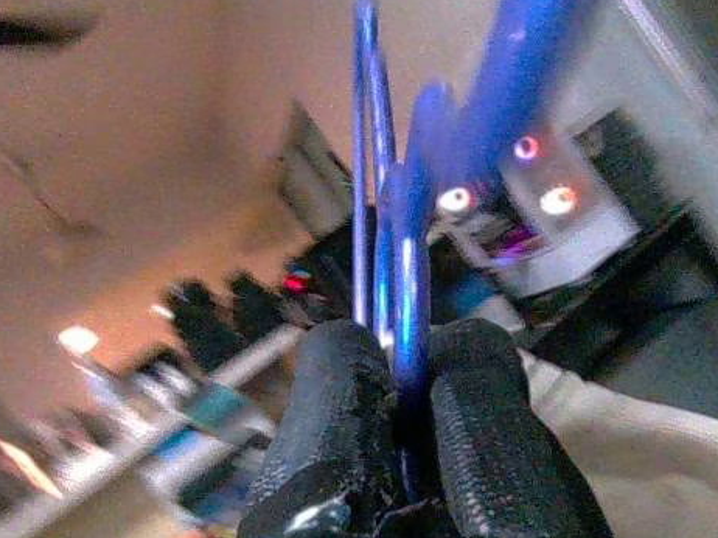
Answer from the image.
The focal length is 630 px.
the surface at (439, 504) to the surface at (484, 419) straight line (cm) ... 1
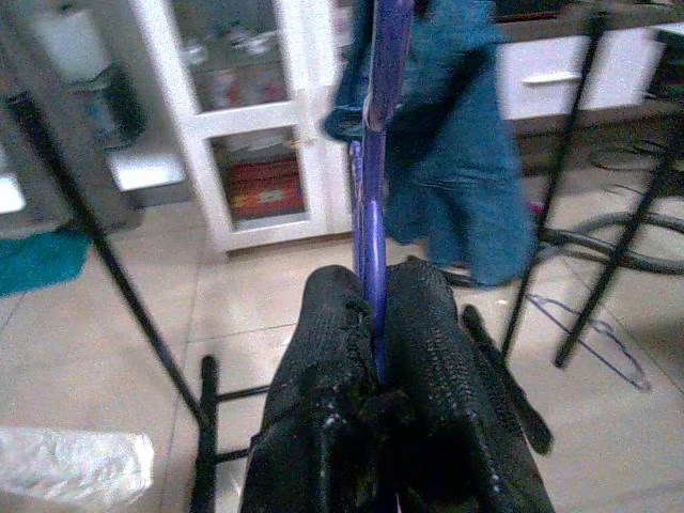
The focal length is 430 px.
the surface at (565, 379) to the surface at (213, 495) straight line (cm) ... 71
